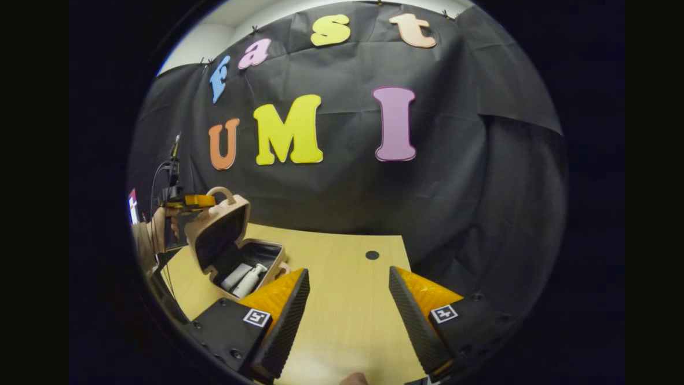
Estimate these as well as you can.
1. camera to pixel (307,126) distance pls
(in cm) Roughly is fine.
73 cm
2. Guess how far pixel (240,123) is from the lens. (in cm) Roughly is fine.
81 cm
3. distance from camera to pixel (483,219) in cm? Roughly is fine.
72 cm
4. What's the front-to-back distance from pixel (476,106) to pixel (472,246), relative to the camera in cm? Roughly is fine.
17 cm
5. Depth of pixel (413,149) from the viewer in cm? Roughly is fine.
69 cm
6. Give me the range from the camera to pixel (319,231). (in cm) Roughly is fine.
87 cm
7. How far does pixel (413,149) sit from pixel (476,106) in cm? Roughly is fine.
41 cm
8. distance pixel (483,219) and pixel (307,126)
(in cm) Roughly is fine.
93 cm
